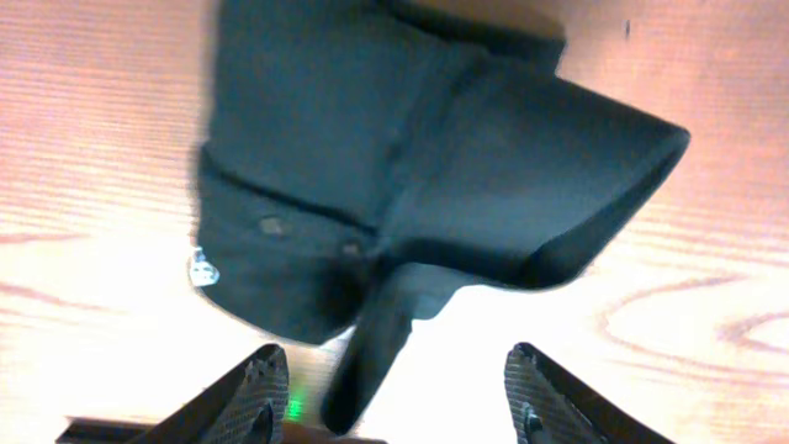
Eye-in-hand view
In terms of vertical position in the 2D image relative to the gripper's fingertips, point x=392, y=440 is further down.
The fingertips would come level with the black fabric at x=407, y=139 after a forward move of 101 mm.
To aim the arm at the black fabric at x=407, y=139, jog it 5 mm to the right and 28 mm up.
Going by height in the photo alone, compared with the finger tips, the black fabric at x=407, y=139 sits higher.
